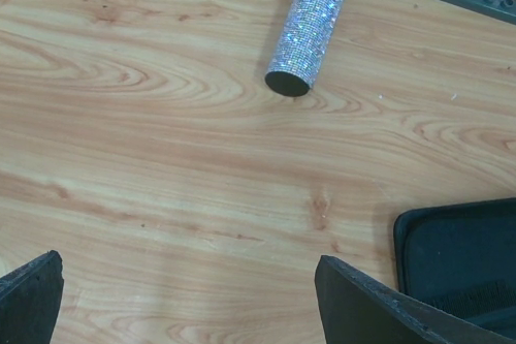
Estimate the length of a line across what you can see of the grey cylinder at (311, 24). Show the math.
Actual size ≈ 3.8 cm
Edge pixels: (288, 17), (332, 32)
Apparent size = √((332 − 288)² + (32 − 17)²) = 46 px
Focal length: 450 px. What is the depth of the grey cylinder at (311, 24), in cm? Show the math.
Depth = focal length × actual size ÷ apparent size = 450 × 3.8 ÷ 46 = 37.2 cm
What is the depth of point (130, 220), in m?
0.36
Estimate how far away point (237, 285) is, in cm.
34.9
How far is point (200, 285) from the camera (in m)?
0.35
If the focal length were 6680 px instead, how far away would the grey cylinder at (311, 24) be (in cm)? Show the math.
Depth = focal length × actual size ÷ apparent size = 6680 × 3.8 ÷ 46 = 551.8 cm
